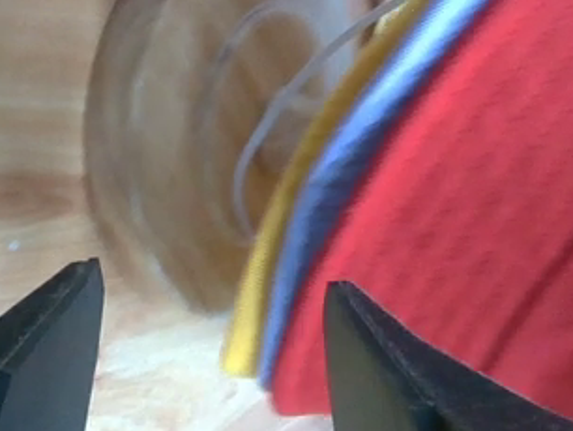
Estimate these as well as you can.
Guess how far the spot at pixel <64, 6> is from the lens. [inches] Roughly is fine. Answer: Approx. 8 in
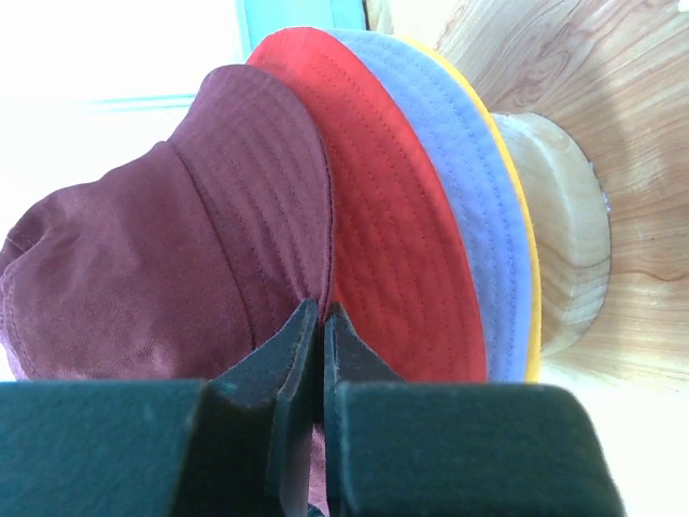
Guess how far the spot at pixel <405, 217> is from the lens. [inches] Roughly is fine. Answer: Approx. 6 in
